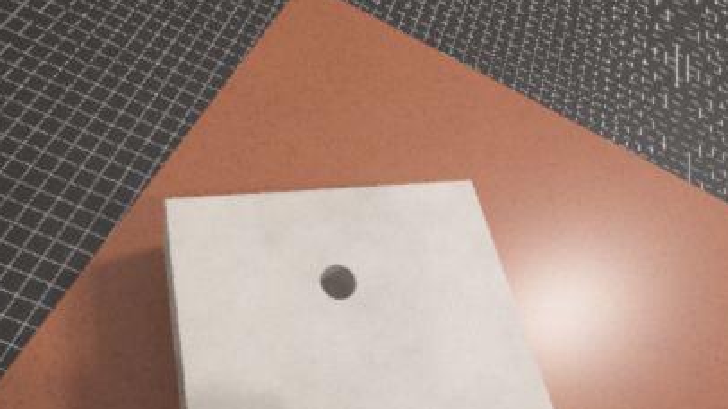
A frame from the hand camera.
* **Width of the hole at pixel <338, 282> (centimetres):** 1.4
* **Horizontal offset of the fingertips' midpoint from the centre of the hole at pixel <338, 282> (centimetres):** 7.0
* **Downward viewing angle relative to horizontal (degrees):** 55
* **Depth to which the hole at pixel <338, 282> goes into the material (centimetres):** 1.6
